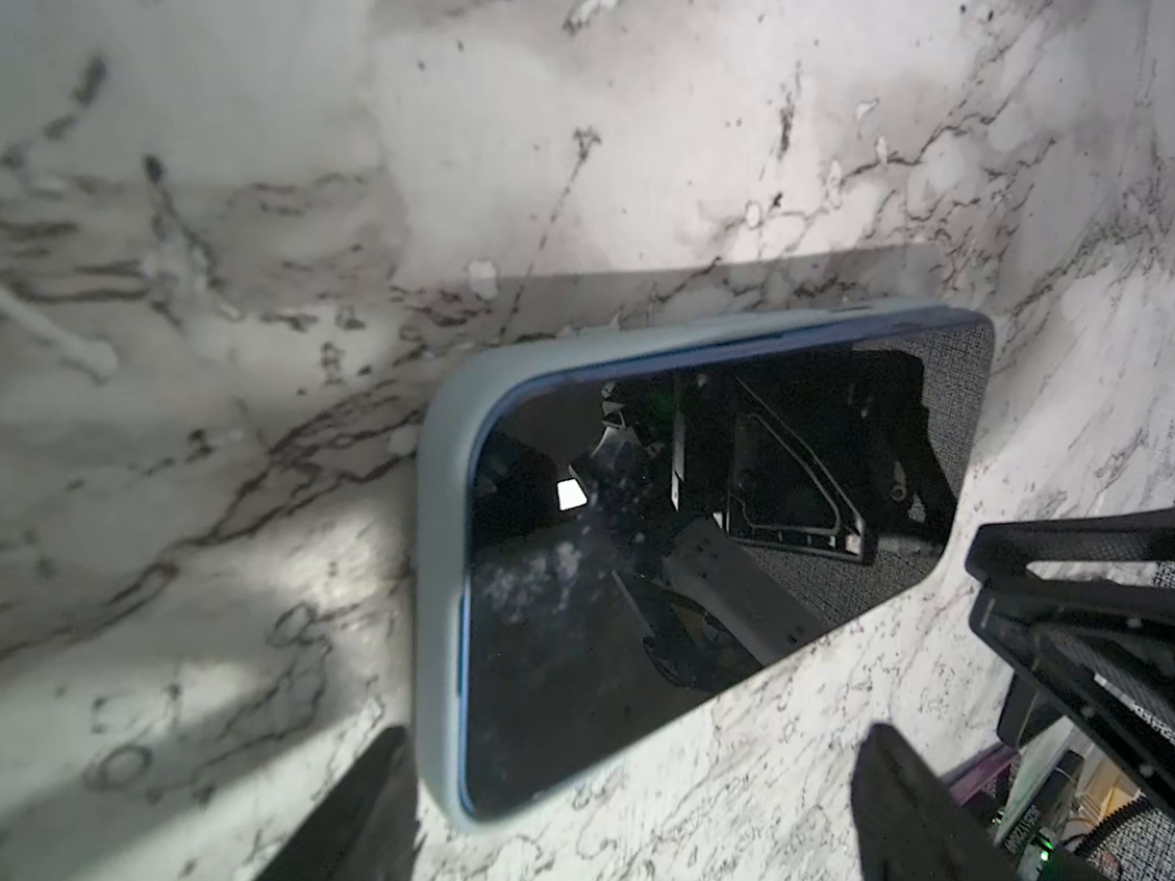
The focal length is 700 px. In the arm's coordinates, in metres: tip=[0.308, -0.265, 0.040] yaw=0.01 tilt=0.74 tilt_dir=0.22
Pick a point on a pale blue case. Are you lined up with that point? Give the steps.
Pale blue case: pixel (438, 594)
Going straight down, the gripper lands at: (536, 687)
Offset right in the image ≈ -0.012 m
Offset up in the image ≈ 0.018 m
Image right, in the arm's axes = (cos(yaw), sin(yaw)) = (cos(0.01), sin(0.01)) = (1.000, 0.010)
Image up, in the arm's axes = (-sin(yaw), cos(yaw)) = (-0.010, 1.000)
Move = offset right × image right + offset up × image up = -0.012 × (1.000, 0.010) + 0.018 × (-0.010, 1.000) = (-0.012, 0.018) m
Goal = tip + move = (0.308, -0.265) + (-0.012, 0.018) = (0.296, -0.247) m
Length of the move = √((-0.012)² + 0.018²) = 0.022 m
Lined up (within 0.02 m)? 0.022 ≥ 0.02, so no
